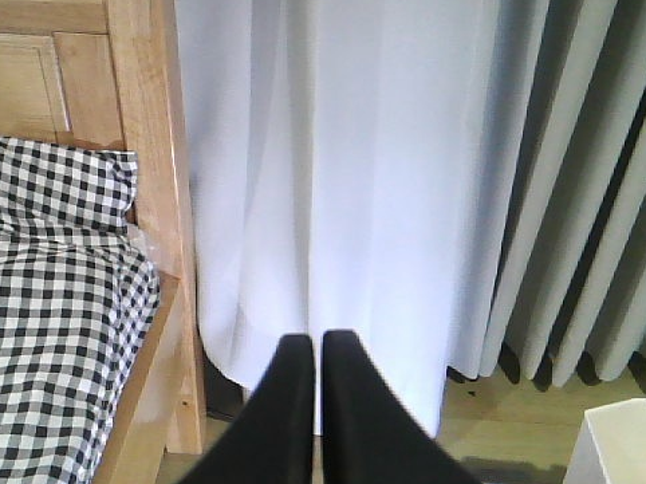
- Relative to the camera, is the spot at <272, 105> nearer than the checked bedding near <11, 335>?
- no
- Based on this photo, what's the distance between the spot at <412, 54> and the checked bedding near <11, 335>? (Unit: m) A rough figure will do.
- 0.57 metres or so.
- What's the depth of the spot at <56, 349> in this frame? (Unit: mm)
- I'd say 652 millimetres.
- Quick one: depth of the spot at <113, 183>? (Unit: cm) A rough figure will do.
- The spot at <113, 183> sits about 83 centimetres away.
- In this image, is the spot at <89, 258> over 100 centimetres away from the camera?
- no
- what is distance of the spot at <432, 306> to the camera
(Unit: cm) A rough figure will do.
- Somewhere near 104 centimetres.
